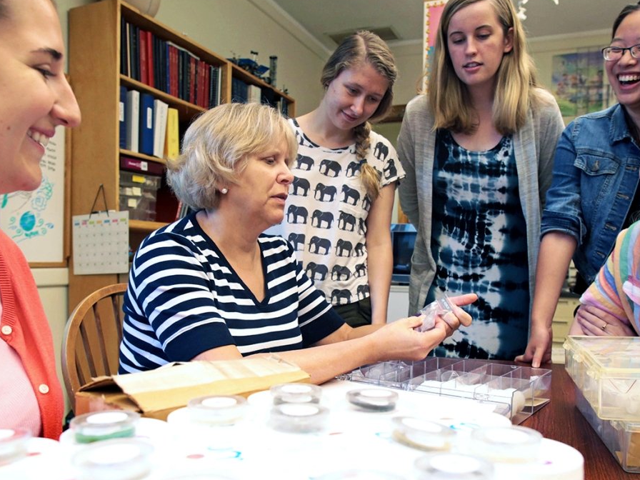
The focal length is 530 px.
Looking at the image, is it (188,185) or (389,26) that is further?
(389,26)

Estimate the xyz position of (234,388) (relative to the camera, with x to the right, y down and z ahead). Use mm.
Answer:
(-92, 160, 582)

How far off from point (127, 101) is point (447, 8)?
168 centimetres

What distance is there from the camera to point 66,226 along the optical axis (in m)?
2.66

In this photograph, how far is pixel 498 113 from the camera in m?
1.54

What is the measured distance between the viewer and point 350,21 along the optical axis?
4.74 meters

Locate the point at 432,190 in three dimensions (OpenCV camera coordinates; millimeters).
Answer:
(349, -154, 1638)

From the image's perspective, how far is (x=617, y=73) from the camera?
1.42 meters

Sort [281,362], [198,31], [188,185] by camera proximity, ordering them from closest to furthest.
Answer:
1. [281,362]
2. [188,185]
3. [198,31]

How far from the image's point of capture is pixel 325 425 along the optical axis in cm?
47

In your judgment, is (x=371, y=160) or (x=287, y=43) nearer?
(x=371, y=160)

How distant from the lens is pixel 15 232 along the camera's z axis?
8.04ft

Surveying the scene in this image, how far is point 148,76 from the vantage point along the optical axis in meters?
2.77

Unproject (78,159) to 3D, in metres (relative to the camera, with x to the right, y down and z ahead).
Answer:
(-1.16, -0.39, 2.62)

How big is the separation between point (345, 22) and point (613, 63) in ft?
12.2

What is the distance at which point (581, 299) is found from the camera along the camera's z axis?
1264mm

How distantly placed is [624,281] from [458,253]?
0.51 meters

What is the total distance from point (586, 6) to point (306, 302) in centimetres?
418

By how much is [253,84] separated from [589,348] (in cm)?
334

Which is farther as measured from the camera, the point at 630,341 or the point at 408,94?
the point at 408,94

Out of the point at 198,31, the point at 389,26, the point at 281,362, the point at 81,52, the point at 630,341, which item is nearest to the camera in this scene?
the point at 281,362

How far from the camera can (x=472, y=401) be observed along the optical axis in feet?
2.30

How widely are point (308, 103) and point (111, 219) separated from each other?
3176 mm
